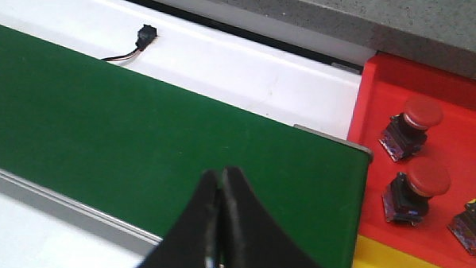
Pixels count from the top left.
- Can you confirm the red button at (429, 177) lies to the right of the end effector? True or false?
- True
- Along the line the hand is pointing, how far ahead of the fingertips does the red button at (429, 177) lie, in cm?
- It's 20.2 centimeters.
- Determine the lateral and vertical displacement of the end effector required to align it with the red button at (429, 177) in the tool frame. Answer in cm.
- The gripper should go 18.0 centimeters right and 12.1 centimeters down.
